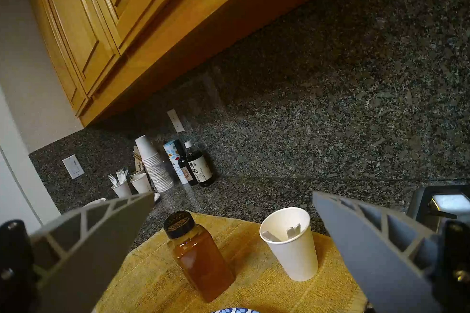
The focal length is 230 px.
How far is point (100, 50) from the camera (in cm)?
58.1
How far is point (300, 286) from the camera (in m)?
0.37
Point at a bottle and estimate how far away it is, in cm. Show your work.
Position in the image: (191, 246)
Endpoints: (179, 265), (214, 242)
Size in the image = √((214 - 179)² + (265 - 242)²) = 42 px
Physical size ≈ 7.4 cm
Distance from the camera = focal length × physical size / size in the image = 230 × 7.4 / 42 = 40.5 cm
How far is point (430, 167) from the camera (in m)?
0.45
